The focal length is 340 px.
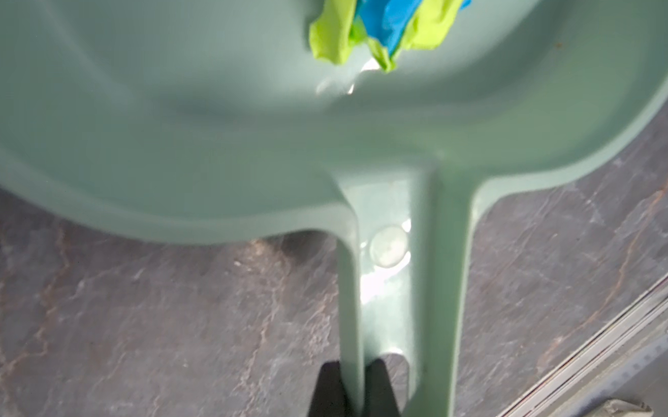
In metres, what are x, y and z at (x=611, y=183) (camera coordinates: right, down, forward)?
(0.118, -0.010, 0.140)

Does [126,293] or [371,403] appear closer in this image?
[371,403]

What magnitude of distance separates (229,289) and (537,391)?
256mm

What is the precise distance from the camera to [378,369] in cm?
8.3

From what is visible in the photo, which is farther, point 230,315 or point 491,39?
point 230,315

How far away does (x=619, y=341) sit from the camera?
24.8 cm

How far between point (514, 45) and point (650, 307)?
0.246 m

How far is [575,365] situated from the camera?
0.247 metres

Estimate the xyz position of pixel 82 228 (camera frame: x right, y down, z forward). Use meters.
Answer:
(-0.060, 0.004, 0.084)

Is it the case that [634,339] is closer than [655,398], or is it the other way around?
[634,339]

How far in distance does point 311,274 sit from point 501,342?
0.424 feet

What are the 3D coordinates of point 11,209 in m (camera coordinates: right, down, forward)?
(-0.071, 0.000, 0.077)

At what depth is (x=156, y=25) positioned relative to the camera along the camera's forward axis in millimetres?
67

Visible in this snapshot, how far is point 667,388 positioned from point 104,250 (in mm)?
526

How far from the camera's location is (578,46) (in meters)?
0.085

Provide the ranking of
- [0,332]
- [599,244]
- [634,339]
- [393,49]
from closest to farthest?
[393,49] < [0,332] < [599,244] < [634,339]

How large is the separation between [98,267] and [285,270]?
5.0 centimetres

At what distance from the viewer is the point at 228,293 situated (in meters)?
0.109

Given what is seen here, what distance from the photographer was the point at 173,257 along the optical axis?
0.096 metres

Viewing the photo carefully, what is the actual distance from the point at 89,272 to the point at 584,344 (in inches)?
10.99

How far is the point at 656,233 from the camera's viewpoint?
176 mm

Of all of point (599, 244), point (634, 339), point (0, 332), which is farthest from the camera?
point (634, 339)

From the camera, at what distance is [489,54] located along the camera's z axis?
8.7cm
